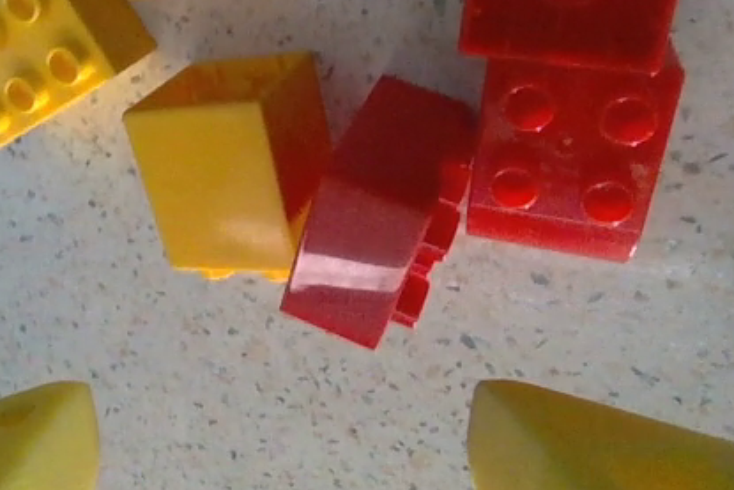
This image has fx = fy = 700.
Tell me how wide the small red brick @ (x=573, y=160) is. Tell me briefly. Somewhere near 31 millimetres.
How far off is the tilted red brick @ (x=372, y=213) from the studded yellow brick @ (x=36, y=39)? Tell me briefly. It's about 90 millimetres.
Which object has the greater depth, the tilted red brick @ (x=372, y=213) or the studded yellow brick @ (x=36, y=39)? Tell me briefly. The studded yellow brick is further.
